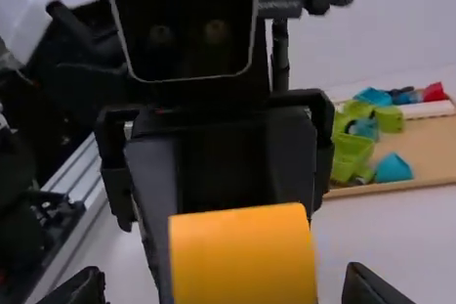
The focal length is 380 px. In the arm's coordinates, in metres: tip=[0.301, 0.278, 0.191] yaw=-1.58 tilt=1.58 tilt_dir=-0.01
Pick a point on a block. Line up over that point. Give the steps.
Block: pixel (242, 273)
Going straight down, the gripper lands at: (224, 285)
Error right in the image ≈ 0.006 m
Error up in the image ≈ -0.008 m (measured in the arm's xy plane; from this camera angle, the point appears above the landing spot)
Image right, in the arm's axes = (cos(yaw), sin(yaw)) = (cos(-1.58), sin(-1.58)) = (-0.009, -1.000)
Image up, in the arm's axes = (-sin(yaw), cos(yaw)) = (1.000, -0.009)
Move = error right · image right + error up · image up = 0.006 · (-0.009, -1.000) + (-0.008) · (1.000, -0.009) = (-0.008, -0.006) m
New position = tip + move = (0.301, 0.278) + (-0.008, -0.006) = (0.293, 0.272) m
Distance to move = √((-0.008)² + (-0.006)²) = 0.010 m
Lined up to begin with (within 0.02 m)? 0.010 < 0.02, so yes
